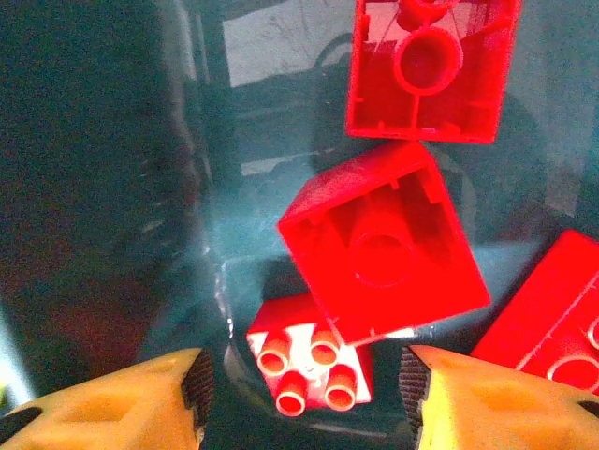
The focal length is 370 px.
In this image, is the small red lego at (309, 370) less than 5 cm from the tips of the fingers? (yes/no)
yes
